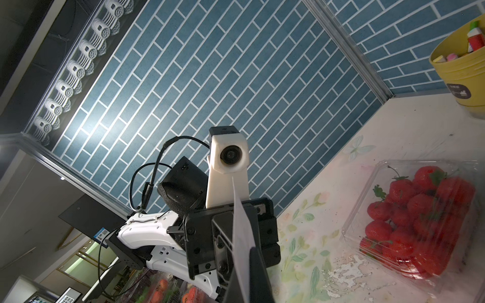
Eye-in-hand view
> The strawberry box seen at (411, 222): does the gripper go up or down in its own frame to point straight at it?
down
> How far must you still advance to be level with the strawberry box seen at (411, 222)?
about 0.147 m
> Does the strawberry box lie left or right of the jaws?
right
